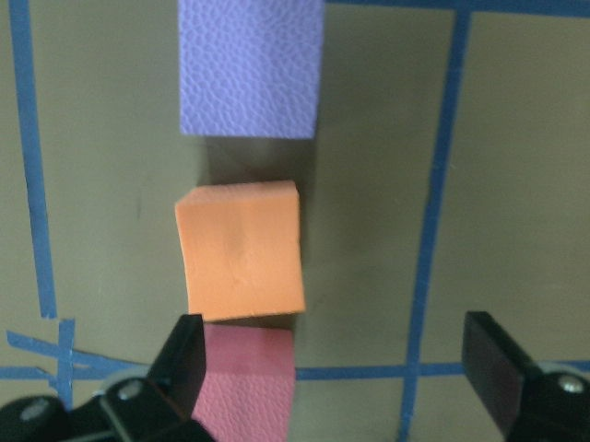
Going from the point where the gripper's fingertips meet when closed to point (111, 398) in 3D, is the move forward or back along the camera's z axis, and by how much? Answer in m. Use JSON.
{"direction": "back", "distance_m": 0.064}

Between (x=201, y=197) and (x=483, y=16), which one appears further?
(x=483, y=16)

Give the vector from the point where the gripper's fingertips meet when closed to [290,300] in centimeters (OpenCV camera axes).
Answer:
(-1.8, 0.3, 6.4)

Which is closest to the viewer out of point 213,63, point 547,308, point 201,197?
point 213,63

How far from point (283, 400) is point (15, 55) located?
0.244 m

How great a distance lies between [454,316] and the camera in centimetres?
29.3

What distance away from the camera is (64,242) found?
262 mm

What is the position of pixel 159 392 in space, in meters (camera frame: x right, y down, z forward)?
(-0.033, 0.040, 0.099)

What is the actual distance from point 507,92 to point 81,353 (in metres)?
0.313

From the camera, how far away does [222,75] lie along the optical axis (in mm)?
185

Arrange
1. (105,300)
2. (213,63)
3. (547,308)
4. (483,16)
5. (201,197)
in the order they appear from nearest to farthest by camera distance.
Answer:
(213,63) < (201,197) < (483,16) < (105,300) < (547,308)

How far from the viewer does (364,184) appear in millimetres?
266

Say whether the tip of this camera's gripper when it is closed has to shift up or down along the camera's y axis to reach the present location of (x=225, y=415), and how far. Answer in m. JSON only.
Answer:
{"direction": "down", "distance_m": 0.074}

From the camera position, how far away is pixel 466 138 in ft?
0.867

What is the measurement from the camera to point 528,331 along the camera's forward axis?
30.1 cm

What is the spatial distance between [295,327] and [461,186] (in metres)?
0.140

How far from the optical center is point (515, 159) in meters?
0.270

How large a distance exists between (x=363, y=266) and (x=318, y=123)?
0.095 metres

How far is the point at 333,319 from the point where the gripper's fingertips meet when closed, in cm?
13.1

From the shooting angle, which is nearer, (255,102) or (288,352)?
(255,102)

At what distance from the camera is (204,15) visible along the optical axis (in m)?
0.178

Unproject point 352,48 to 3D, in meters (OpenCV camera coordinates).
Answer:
(0.029, -0.098, 0.247)

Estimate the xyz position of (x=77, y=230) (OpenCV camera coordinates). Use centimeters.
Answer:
(-13.6, 0.7, 26.1)

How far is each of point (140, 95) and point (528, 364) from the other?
0.752 ft

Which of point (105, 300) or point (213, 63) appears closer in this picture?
point (213, 63)

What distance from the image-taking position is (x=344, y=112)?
25.5 centimetres

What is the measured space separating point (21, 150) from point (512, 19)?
0.962ft
